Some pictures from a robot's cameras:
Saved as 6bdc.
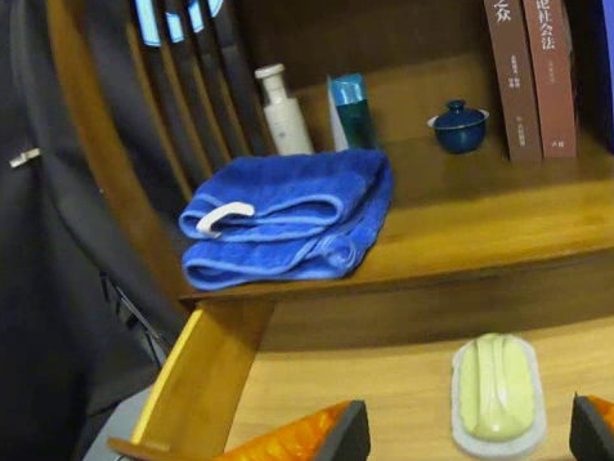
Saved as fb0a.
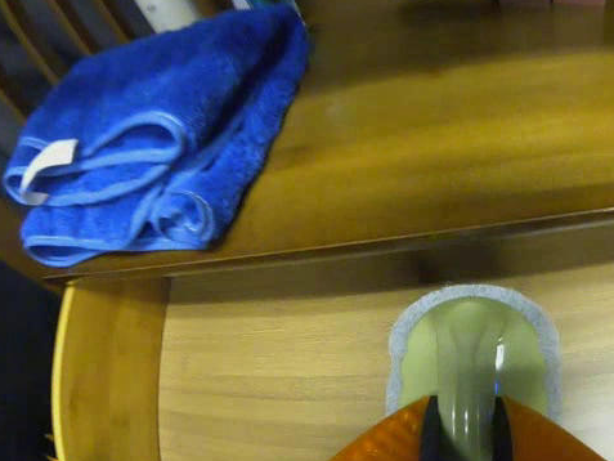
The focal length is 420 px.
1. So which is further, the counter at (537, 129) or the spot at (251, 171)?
spot at (251, 171)
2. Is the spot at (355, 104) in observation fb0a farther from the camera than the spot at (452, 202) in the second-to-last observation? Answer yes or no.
no
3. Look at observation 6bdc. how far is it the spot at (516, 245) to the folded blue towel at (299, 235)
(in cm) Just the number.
17.7
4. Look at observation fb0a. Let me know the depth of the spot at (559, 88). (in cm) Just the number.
17.2
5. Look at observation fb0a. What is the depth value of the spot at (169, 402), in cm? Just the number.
31.5
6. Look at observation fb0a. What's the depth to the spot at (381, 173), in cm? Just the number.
18.8
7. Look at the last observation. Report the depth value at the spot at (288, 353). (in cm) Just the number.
28.6
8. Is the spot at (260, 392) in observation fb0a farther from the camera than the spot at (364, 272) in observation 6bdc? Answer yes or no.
no
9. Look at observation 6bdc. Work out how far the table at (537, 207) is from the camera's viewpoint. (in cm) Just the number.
33.3
